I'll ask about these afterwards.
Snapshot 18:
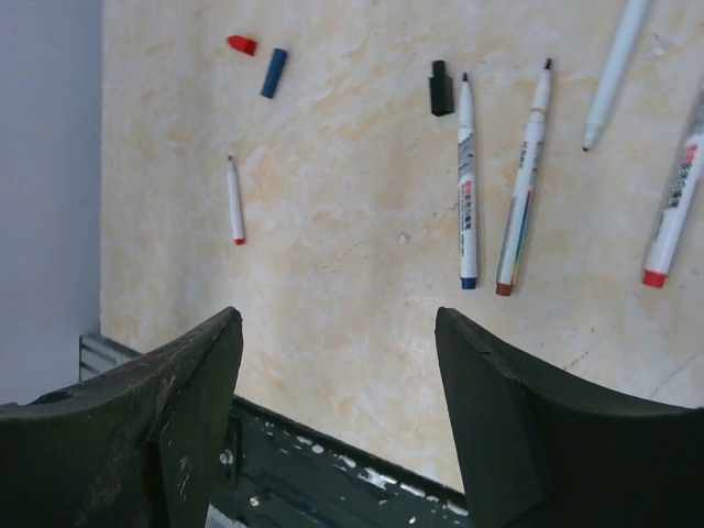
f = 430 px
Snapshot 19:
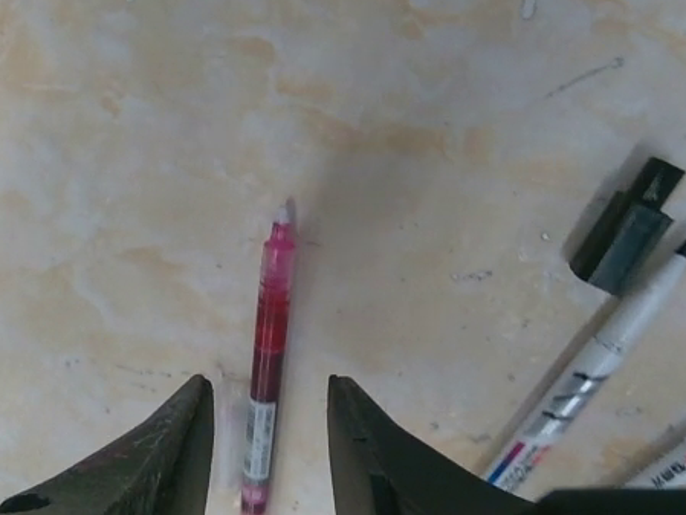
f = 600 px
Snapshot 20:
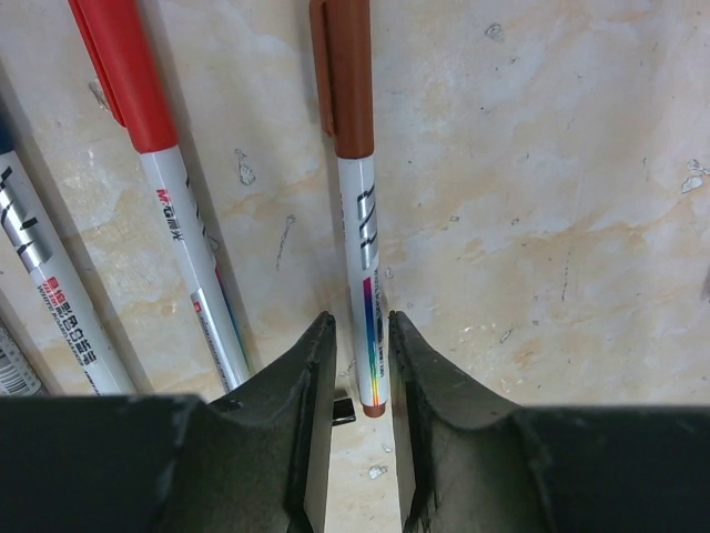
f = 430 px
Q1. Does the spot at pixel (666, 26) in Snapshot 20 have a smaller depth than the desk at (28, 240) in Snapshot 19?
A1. yes

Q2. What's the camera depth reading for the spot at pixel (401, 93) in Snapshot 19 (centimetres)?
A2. 16.2 centimetres

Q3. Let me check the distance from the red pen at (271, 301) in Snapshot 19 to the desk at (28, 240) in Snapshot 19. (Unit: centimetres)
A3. 8.4 centimetres

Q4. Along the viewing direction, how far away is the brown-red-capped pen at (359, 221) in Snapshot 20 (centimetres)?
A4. 12.5 centimetres

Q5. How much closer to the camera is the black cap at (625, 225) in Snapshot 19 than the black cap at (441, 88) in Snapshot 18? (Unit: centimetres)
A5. 11.8 centimetres

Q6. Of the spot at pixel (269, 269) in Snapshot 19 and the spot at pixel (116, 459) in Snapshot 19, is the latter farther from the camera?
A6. no

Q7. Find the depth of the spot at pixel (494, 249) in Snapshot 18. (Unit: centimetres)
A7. 26.4 centimetres

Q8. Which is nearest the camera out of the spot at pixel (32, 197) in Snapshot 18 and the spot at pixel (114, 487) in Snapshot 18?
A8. the spot at pixel (114, 487) in Snapshot 18

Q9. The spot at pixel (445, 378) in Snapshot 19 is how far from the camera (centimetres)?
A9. 18.4 centimetres

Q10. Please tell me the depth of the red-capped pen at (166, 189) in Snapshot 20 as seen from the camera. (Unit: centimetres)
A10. 11.2 centimetres

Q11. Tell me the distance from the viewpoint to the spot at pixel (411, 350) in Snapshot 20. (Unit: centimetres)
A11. 10.6 centimetres

